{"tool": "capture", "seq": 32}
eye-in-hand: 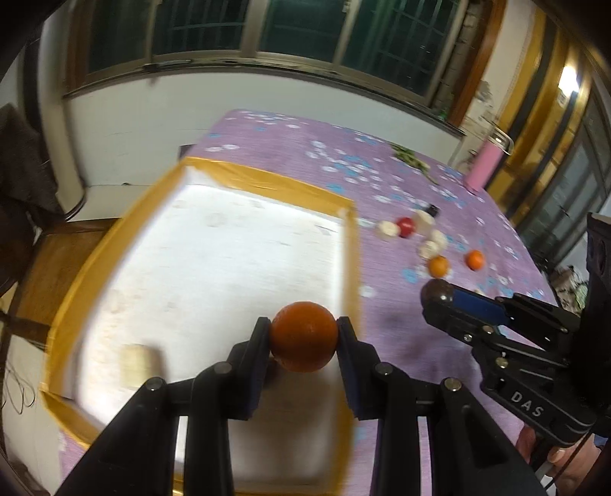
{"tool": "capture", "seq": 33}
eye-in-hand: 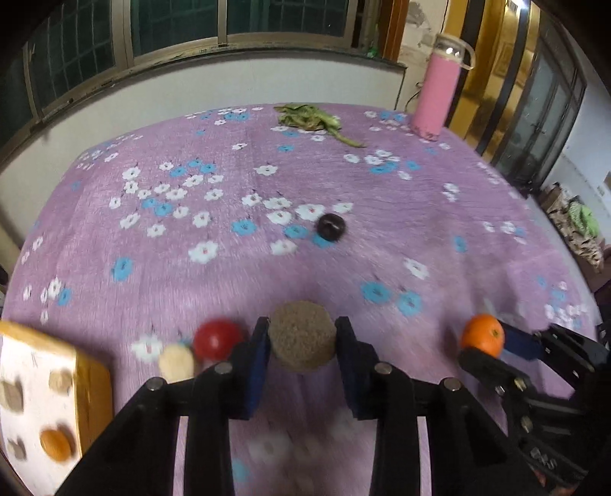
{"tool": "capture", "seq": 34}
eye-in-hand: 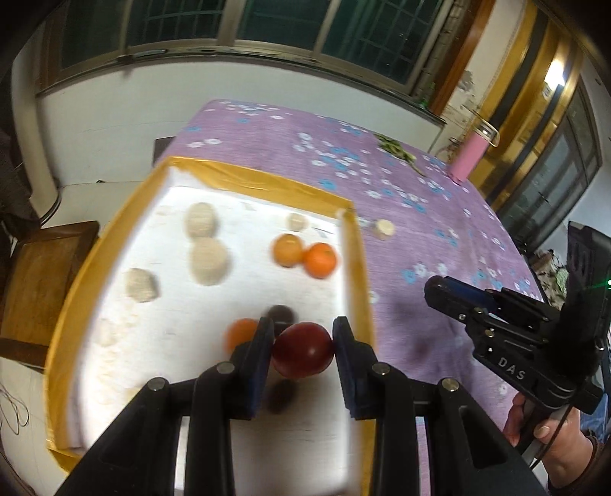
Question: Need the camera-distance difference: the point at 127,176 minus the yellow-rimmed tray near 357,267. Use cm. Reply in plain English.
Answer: Around 97.4 cm, I think.

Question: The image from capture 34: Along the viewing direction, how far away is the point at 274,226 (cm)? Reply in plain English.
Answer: Its depth is about 26.1 cm.

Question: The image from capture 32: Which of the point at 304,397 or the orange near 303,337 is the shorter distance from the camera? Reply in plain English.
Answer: It looks like the orange near 303,337 is nearer.

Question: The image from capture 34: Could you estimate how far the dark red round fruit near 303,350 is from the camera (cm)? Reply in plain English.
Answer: About 10.1 cm.

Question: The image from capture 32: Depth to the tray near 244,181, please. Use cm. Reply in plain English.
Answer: It's roughly 28.0 cm from the lens.

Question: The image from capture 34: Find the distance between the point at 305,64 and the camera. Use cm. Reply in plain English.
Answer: It's 87.0 cm away.

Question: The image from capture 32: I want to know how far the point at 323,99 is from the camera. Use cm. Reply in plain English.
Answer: Roughly 102.3 cm from the viewpoint.

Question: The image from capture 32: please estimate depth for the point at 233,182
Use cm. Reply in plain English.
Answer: The point at 233,182 sits about 28.2 cm away.

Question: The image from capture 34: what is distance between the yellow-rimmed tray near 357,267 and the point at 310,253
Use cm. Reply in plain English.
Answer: I get 4.8 cm.

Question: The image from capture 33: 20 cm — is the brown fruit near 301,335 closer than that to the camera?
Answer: yes

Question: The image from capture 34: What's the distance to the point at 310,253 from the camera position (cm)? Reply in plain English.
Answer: Roughly 22.2 cm from the viewpoint.

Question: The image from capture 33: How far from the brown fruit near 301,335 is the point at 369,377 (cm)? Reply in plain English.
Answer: It comes to 3.9 cm.

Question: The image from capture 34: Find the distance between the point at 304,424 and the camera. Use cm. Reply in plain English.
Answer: I'd say 14.9 cm.

